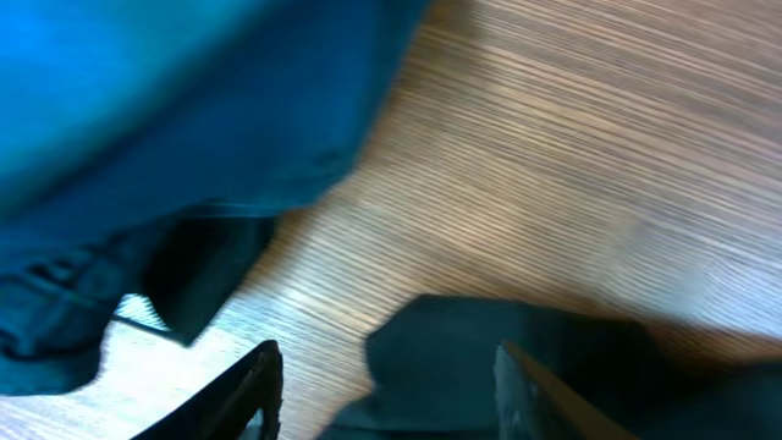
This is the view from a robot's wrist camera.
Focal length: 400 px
Is the fingertip distance to the dark cloth at pixel (433, 397) shorter than 6 centimetres? True or false?
False.

